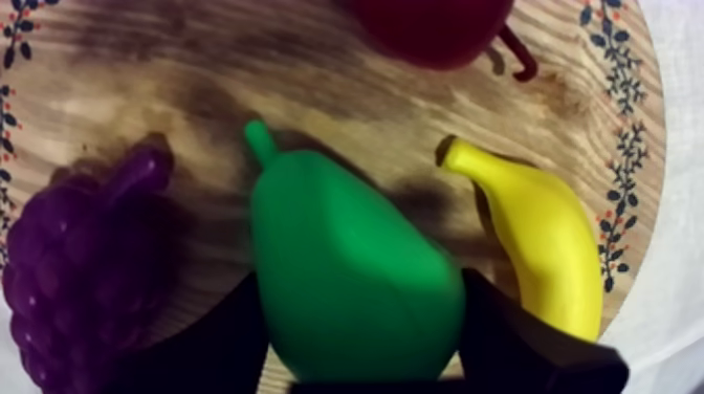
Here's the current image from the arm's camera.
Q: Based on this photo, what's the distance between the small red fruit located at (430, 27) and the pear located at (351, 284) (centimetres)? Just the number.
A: 7.2
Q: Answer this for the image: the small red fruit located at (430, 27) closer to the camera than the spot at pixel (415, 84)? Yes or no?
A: Yes.
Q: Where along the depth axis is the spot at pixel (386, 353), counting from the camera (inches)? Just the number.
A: 3.9
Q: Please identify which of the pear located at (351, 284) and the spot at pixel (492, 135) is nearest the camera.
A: pear located at (351, 284)
